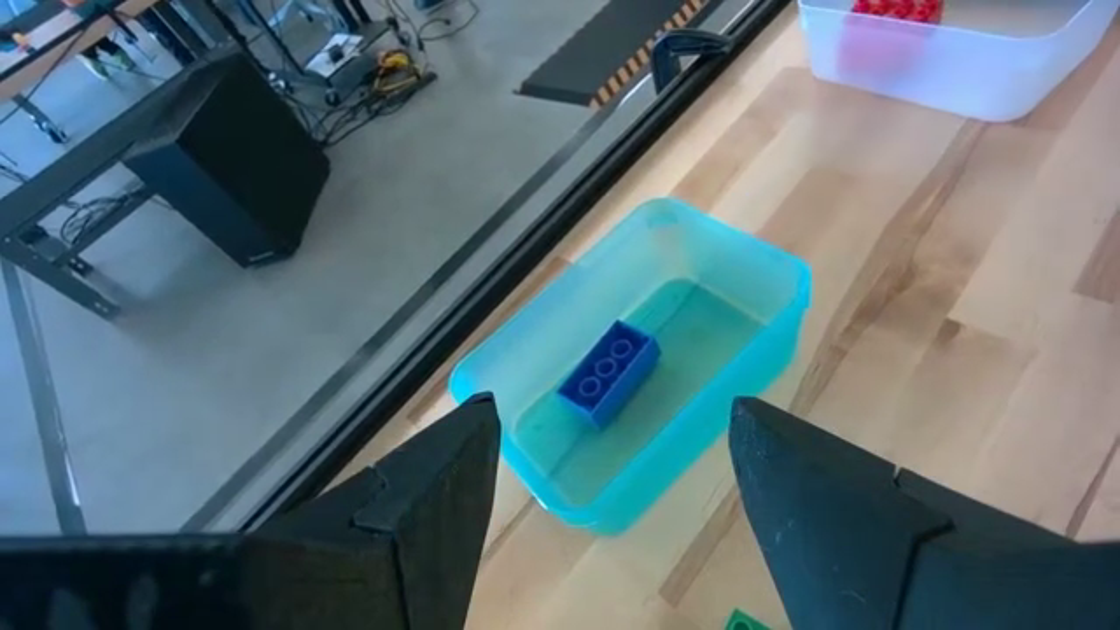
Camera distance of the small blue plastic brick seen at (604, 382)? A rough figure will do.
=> 35 centimeters
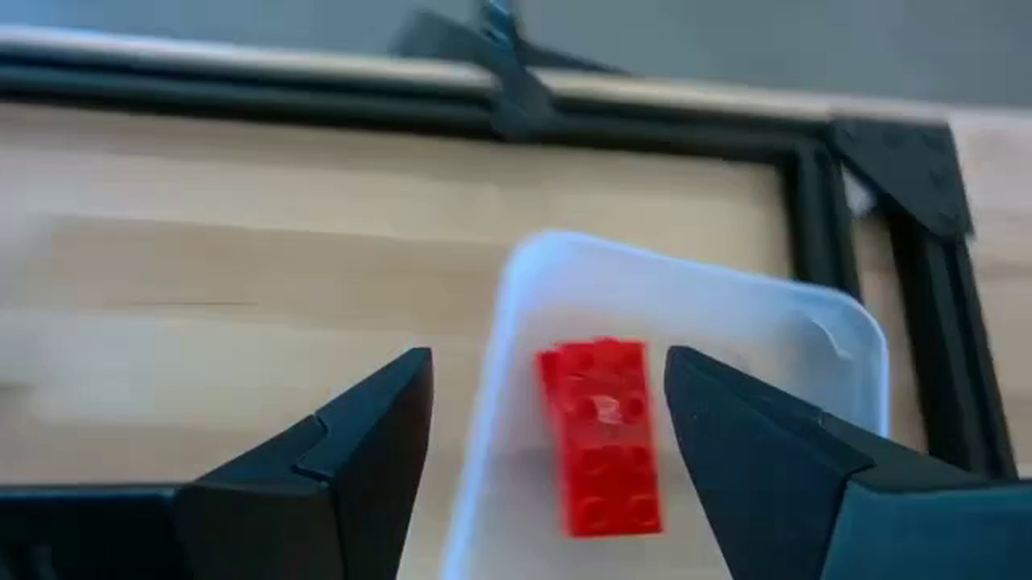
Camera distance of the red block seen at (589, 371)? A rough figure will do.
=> 18 centimeters
